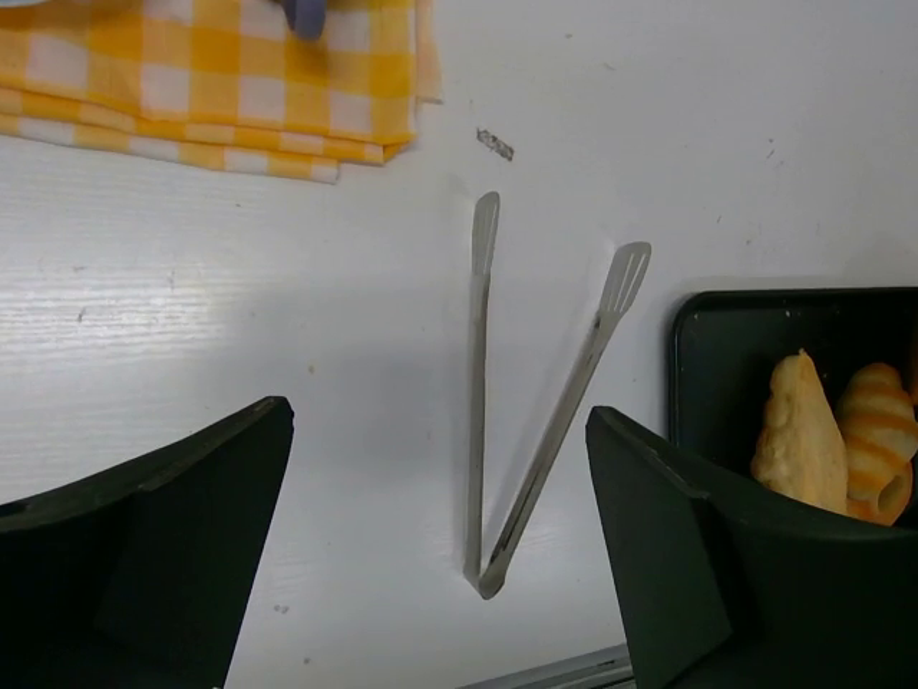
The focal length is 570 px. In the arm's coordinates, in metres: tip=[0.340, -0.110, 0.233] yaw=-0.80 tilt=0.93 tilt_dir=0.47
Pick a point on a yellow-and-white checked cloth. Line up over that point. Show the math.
Yellow-and-white checked cloth: at (195, 82)
Where the gripper would land: (323, 372)
Offset right in the image: about -0.074 m
Offset up in the image: about 0.162 m
Image right, in the arm's axes = (cos(yaw), sin(yaw)) = (cos(-0.80), sin(-0.80)) = (0.697, -0.717)
Image up, in the arm's axes = (-sin(yaw), cos(yaw)) = (0.717, 0.697)
Move = offset right * image right + offset up * image up = -0.074 * (0.697, -0.717) + 0.162 * (0.717, 0.697) = (0.065, 0.166) m
New position = tip + move = (0.340, -0.110) + (0.065, 0.166) = (0.405, 0.056) m
Length of the move = sqrt(0.065^2 + 0.166^2) = 0.178 m
Lined up before the move (within 0.02 m)? 0.178 >= 0.02, so no
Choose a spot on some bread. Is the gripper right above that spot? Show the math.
Bread: at (798, 462)
Where the gripper would land: (323, 372)
Offset right in the image: about 0.358 m
Offset up in the image: about -0.075 m
Image right, in the arm's axes = (cos(yaw), sin(yaw)) = (cos(-0.80), sin(-0.80)) = (0.697, -0.717)
Image up, in the arm's axes = (-sin(yaw), cos(yaw)) = (0.717, 0.697)
Move = offset right * image right + offset up * image up = 0.358 * (0.697, -0.717) + (-0.075) * (0.717, 0.697) = (0.196, -0.309) m
New position = tip + move = (0.340, -0.110) + (0.196, -0.309) = (0.536, -0.419) m
Length of the move = sqrt(0.196^2 + (-0.309)^2) = 0.366 m
Lined up (within 0.02 m)? 0.366 >= 0.02, so no
